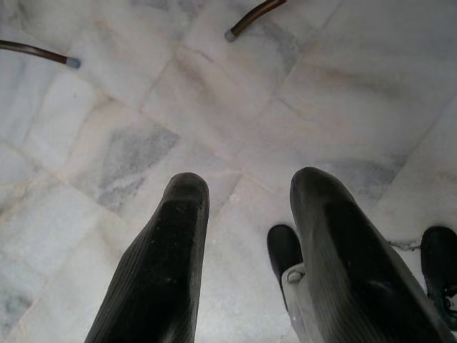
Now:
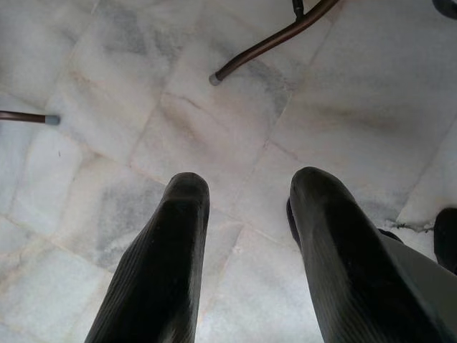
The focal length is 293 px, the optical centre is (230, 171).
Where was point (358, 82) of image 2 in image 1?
[366, 49]
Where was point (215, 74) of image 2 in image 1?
[230, 30]
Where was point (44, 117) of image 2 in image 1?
[65, 58]
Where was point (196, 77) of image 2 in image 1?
[212, 34]
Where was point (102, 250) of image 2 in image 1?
[104, 189]
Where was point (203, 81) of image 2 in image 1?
[218, 37]
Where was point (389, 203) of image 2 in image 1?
[387, 165]
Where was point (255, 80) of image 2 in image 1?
[268, 40]
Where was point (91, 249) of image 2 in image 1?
[94, 186]
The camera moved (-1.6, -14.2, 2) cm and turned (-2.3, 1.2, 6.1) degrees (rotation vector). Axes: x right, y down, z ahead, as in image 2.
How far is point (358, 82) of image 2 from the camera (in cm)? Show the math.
Same point in image 1: (366, 49)
Lens distortion: small
Corrected for the turn = (366, 49) rotated by (2.3, -1.2, -6.1) degrees = (347, 22)
Parallax in y = 22 − 82 = -60 px
Pixels from centre = 22 − 171 = -149 px
Depth = (focal length × move down − pixels from centre × move ahead) ÷ parallax = (293 × (-14.2) − (-149) × 2) ÷ (-60) = (-4160.6 − (-298)) ÷ (-60) = -3862.6 ÷ (-60) = 64.4 cm
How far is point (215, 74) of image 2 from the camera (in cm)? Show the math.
Same point in image 1: (230, 30)
Lens distortion: small
Corrected for the turn = (230, 30) rotated by (2.3, -1.2, -6.1) degrees = (208, 16)
Parallax in y = 16 − 74 = -58 px
Pixels from centre = 16 − 171 = -155 px
Depth = (focal length × move down − pixels from centre × move ahead) ÷ parallax = (293 × (-14.2) − (-155) × 2) ÷ (-58) = (-4160.6 − (-310)) ÷ (-58) = -3850.6 ÷ (-58) = 66.4 cm
